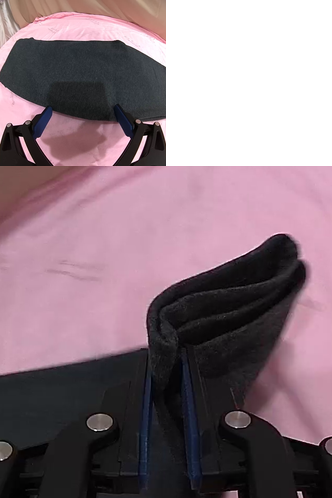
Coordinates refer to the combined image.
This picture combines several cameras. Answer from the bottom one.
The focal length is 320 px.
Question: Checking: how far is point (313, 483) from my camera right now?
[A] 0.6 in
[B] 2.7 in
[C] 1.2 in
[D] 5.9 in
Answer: B

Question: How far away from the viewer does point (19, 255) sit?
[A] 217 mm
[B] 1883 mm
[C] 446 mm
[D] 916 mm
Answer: C

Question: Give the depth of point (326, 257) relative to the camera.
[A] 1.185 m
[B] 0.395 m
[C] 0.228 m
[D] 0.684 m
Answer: C

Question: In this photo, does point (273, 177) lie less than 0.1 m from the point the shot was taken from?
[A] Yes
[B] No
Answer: B

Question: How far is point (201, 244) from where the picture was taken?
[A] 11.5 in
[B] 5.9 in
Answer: A

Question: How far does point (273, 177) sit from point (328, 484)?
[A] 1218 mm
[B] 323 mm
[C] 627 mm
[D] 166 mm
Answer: B

